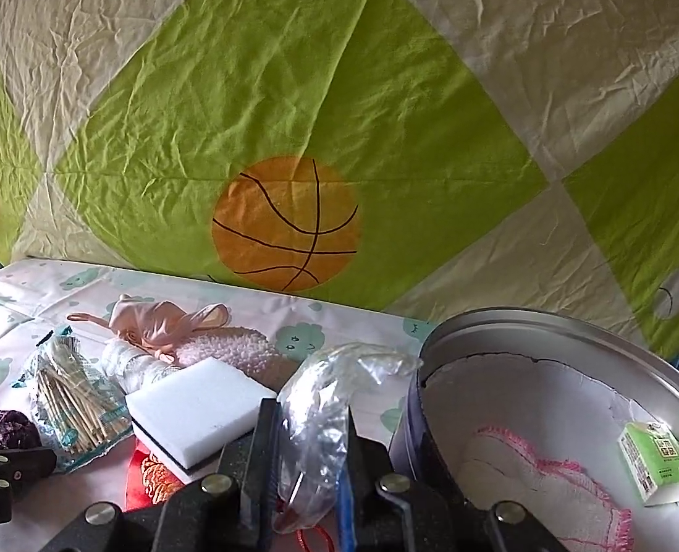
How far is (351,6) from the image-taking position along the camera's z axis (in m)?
0.27

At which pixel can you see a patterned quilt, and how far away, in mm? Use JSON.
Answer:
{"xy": [296, 102], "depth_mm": 308}

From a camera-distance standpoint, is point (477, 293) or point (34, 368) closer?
point (34, 368)

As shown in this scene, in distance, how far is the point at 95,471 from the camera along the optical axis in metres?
0.16

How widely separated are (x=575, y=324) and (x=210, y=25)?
429mm

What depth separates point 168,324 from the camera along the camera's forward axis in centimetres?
25.2

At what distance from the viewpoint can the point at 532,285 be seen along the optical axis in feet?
1.22

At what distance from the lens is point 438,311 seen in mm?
400

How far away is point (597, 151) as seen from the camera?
0.29 m

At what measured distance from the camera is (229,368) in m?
0.19

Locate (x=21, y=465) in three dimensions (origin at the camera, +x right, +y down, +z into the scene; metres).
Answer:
(-0.163, 0.095, 0.125)

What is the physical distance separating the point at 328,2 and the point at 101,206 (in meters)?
0.33

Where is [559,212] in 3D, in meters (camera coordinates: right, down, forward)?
(0.220, -0.067, 0.330)

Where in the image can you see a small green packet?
(656, 465)

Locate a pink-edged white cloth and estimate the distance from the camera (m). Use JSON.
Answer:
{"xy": [542, 486], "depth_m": 0.162}

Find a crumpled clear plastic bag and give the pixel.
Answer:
(322,412)

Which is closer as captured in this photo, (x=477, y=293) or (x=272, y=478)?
(x=272, y=478)

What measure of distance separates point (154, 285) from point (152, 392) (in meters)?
0.27

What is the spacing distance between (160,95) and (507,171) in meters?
0.34

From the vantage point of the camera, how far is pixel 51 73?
0.31 m
